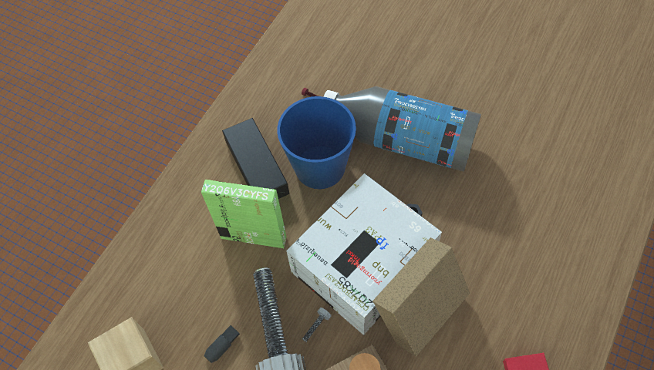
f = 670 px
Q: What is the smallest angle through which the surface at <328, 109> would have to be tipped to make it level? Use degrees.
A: 81
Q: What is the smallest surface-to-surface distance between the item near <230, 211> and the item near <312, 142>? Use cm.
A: 5.4
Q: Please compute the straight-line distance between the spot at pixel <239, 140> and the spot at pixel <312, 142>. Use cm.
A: 8.5
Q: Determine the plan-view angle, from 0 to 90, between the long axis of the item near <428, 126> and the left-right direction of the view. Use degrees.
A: 20
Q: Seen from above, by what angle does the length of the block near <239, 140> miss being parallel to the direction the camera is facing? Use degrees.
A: 22
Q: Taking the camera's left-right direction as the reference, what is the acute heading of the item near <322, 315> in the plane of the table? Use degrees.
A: 54
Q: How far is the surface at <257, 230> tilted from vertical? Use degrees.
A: 0
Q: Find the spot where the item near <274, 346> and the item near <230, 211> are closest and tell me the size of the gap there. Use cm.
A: 3.5
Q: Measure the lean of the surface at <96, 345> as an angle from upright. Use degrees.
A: 89
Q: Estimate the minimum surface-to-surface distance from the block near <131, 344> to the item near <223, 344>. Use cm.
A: 4.2
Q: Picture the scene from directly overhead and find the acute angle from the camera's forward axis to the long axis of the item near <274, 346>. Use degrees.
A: 9
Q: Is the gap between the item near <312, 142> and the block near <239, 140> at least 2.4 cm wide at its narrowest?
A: No
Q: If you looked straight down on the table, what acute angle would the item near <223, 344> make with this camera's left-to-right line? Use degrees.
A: 49
